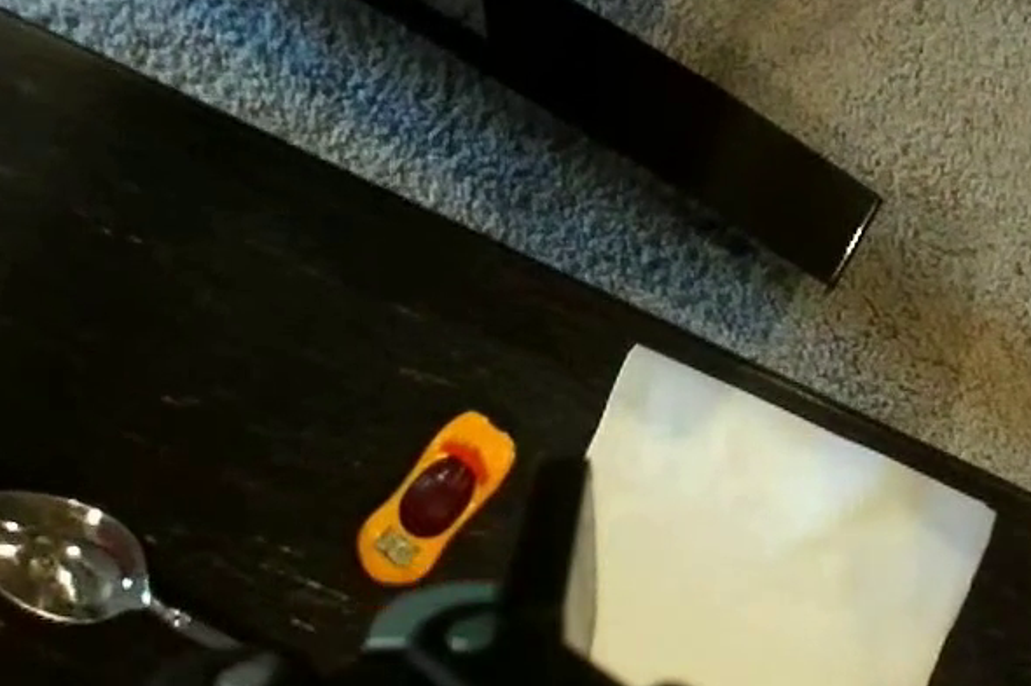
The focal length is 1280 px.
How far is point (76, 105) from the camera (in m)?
0.499
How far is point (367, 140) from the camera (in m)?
0.926
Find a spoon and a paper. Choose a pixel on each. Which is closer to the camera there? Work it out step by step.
Spoon: pixel (55, 555), depth ≈ 46.9 cm
Paper: pixel (797, 533), depth ≈ 52.0 cm
Comparison: 46.9 < 52.0
Closer: spoon
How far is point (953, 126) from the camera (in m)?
0.963
